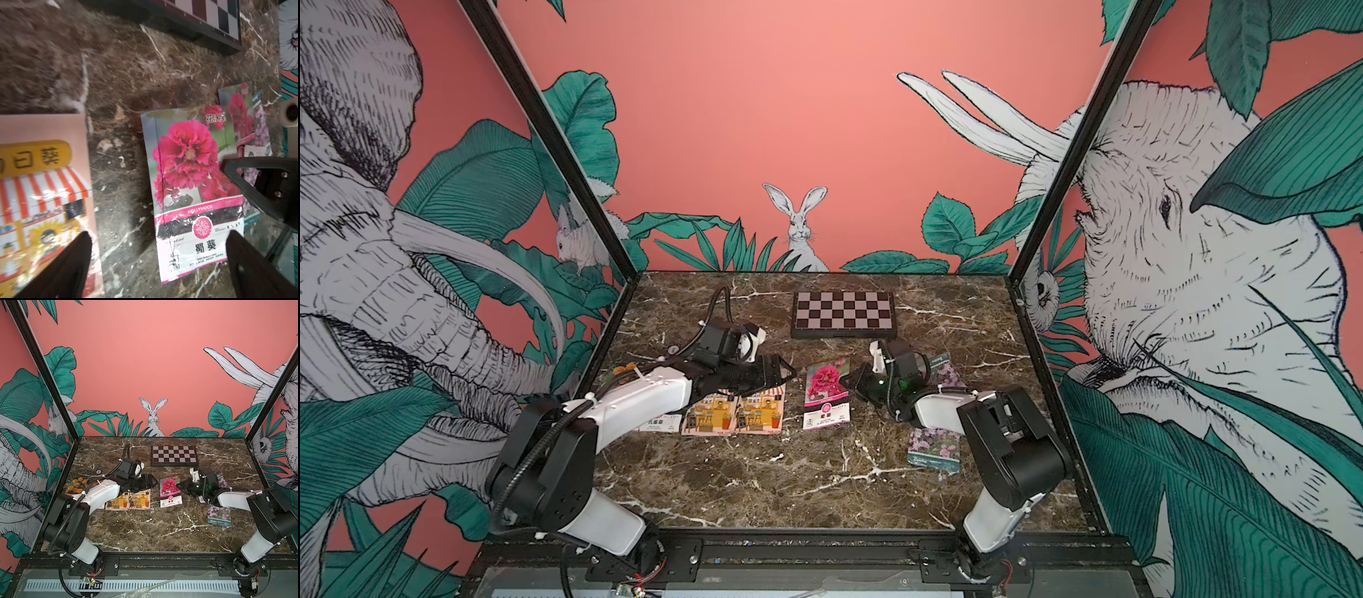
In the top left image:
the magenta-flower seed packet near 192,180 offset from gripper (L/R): 3.7 centimetres right
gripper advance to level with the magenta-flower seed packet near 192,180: 8.1 centimetres
